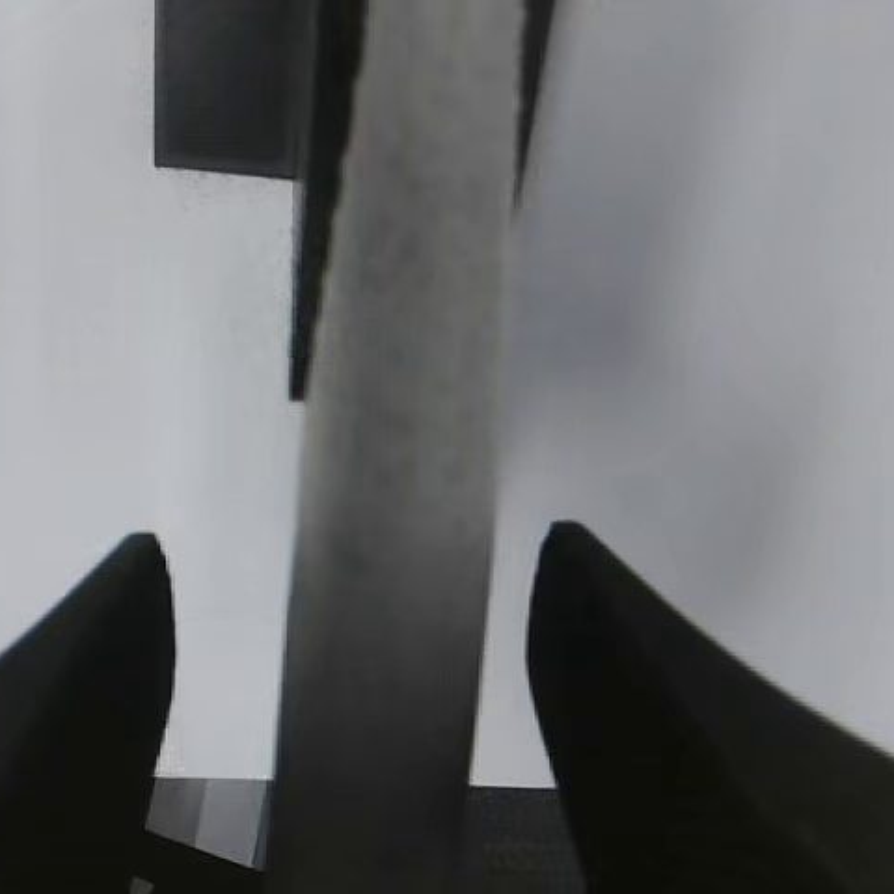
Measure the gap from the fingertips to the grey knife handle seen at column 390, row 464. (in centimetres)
5.3

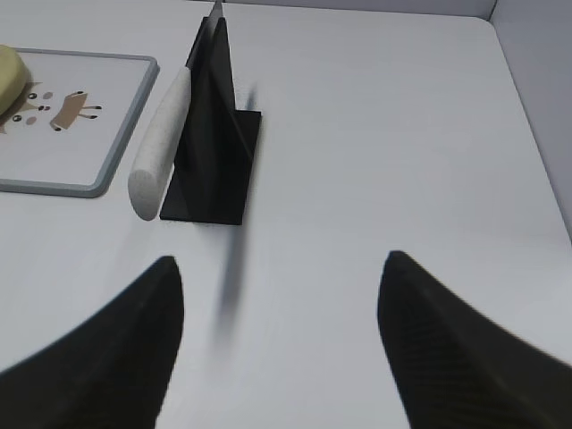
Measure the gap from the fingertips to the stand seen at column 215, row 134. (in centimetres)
30.1

